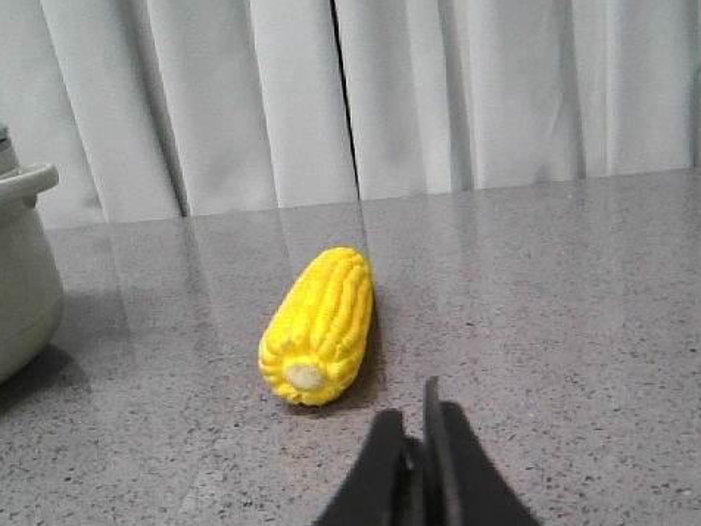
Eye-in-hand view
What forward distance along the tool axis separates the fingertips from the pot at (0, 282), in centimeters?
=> Estimated 26.9 cm.
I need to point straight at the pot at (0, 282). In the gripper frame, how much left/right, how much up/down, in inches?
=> Go 8.9 in to the left and 3.0 in down.
